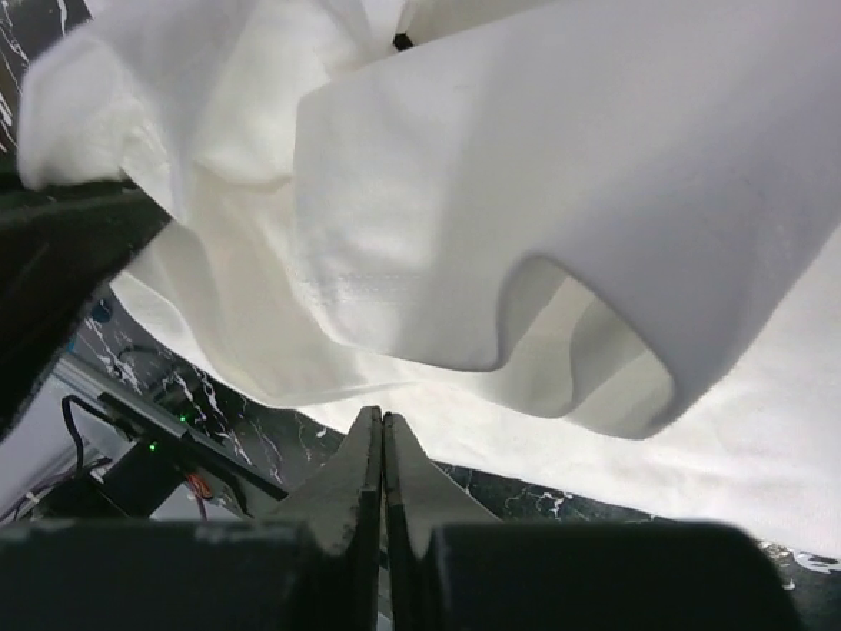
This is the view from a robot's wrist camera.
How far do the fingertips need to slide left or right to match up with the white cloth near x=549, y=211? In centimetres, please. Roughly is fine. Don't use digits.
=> four centimetres to the right
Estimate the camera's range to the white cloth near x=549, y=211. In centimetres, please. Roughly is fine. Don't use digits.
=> twelve centimetres
